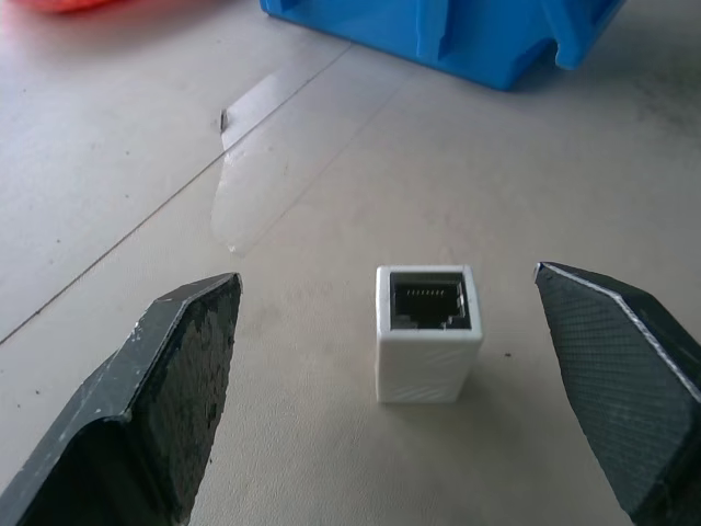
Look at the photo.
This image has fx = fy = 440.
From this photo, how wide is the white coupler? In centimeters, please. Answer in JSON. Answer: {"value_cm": 2.0}
